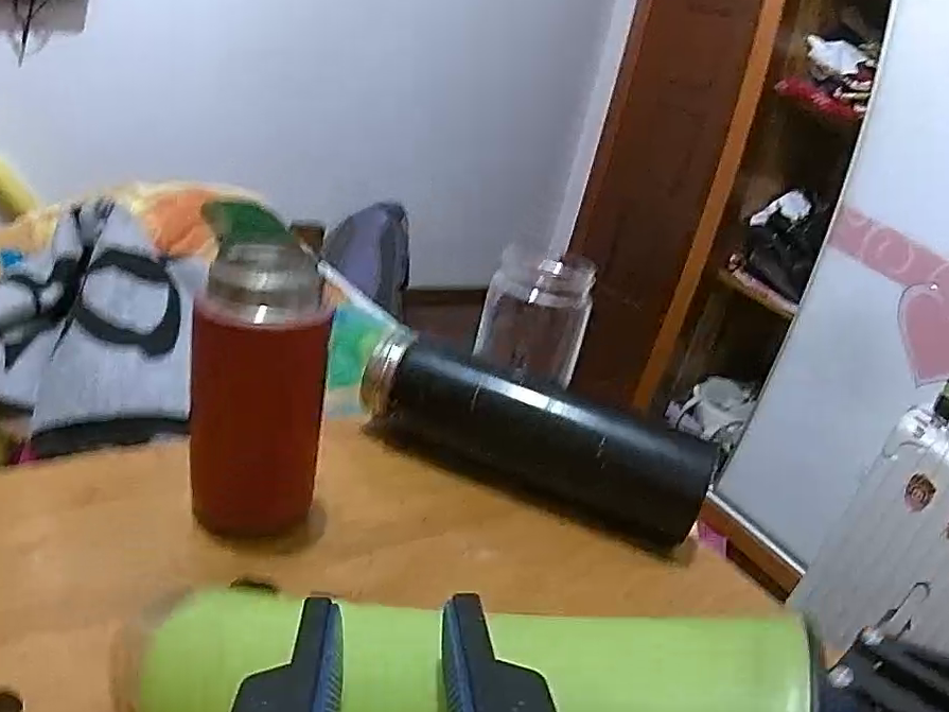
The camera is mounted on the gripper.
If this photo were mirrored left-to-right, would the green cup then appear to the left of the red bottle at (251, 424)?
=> Yes.
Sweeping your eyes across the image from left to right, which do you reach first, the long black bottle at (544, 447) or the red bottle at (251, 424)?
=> The red bottle.
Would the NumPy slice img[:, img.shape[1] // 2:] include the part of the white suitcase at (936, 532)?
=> Yes.
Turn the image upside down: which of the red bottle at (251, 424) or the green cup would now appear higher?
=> The green cup.
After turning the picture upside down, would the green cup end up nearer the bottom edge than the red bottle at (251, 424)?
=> No.
